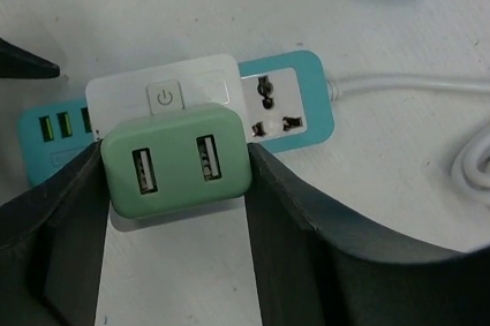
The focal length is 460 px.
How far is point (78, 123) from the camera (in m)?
0.227
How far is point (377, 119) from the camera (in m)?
0.260
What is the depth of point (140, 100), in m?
0.169
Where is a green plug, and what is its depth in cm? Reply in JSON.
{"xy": [171, 161], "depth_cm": 12.6}
